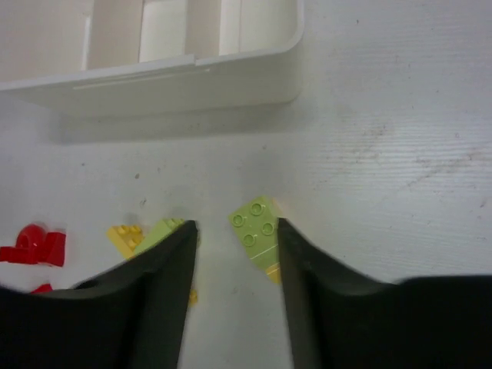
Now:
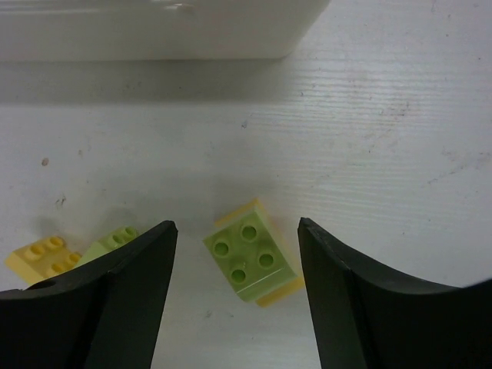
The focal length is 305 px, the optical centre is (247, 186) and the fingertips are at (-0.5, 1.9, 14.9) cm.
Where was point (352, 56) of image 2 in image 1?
[340, 96]
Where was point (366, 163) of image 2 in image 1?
[354, 170]
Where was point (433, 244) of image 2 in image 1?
[419, 236]
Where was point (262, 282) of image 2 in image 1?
[267, 253]
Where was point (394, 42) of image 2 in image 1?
[370, 85]
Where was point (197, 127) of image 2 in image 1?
[233, 150]
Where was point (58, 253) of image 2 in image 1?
[136, 234]
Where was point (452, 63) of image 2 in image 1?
[416, 96]
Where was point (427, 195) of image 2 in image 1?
[408, 195]
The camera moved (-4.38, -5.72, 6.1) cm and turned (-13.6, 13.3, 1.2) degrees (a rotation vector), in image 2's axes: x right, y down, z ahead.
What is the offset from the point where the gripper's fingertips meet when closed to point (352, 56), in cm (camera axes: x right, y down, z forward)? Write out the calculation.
Same point in image 1: (340, 96)
Lens distortion: small
Without the rotation = (340, 96) rotated by (13.6, -13.3, -1.2) degrees = (269, 14)
Parallax in x = 269 − 352 = -83 px
Pixels from centre = 269 − 247 = 22 px
Depth = (focal length × move right − pixels from centre × move ahead) / parallax = (305 × (-4.38) − 22 × 6.1) / (-83) = (-1335.9 − 134.2) / (-83) = -1470.1 / (-83) = 17.7 cm
Right of the camera = (x − centre x) × depth / focal length = (352 − 247) × 17.7 / 305 = 6.1 cm
Down from the camera = (y − centre y) × depth / focal length = (56 − 186) × 17.7 / 305 = -7.5 cm
Offset = (right, down, depth) − fingertips = (6.1, -7.5, 17.7) − (-0.5, 1.9, 14.9) = (6.6, -9.4, 2.8) cm
Would closing now pinch that exact spot? no
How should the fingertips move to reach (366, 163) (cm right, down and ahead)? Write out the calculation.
Same point in image 1: (354, 170)
Lens distortion: small
Without the rotation = (354, 170) rotated by (13.6, -13.3, -1.2) degrees = (281, 96)
Parallax in x = 281 − 366 = -85 px
Pixels from centre = 281 − 247 = 34 px
Depth = (focal length × move right − pixels from centre × move ahead) / parallax = (305 × (-4.38) − 34 × 6.1) / (-85) = (-1335.9 − 207.4) / (-85) = -1543.3 / (-85) = 18.2 cm
Right of the camera = (x − centre x) × depth / focal length = (366 − 247) × 18.2 / 305 = 7.1 cm
Down from the camera = (y − centre y) × depth / focal length = (163 − 186) × 18.2 / 305 = -1.4 cm
Offset = (right, down, depth) − fingertips = (7.1, -1.4, 18.2) − (-0.5, 1.9, 14.9) = (7.6, -3.3, 3.3) cm
Would closing now pinch that exact spot? no
